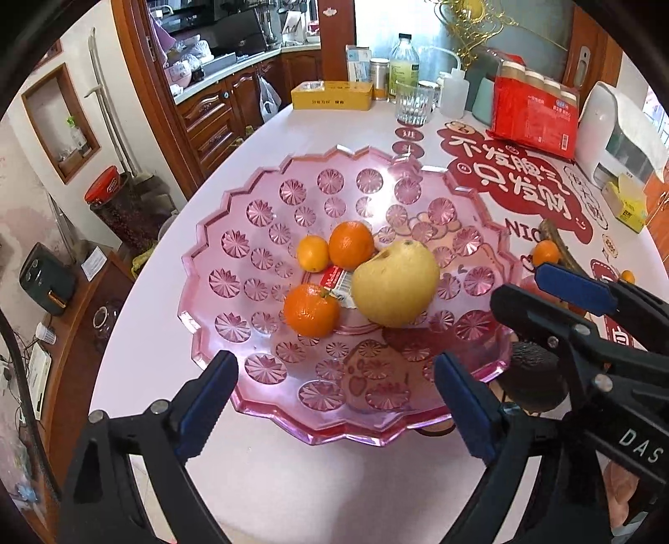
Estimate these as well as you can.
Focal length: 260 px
Is the tangerine @ column 310, row 306 narrow enough relative to a 80 millimeters gripper opening? Answer yes or no.

Yes.

Relative to the tangerine @ column 310, row 306, how far left/right, up/down and forward/back is the yellow pear @ column 396, row 284, using the camera's directions?

Right 60 millimeters / up 17 millimeters / back 17 millimeters.

Is the yellow pear @ column 396, row 284 too wide for gripper fingers that max out at 100 millimeters? Answer yes or no.

No.

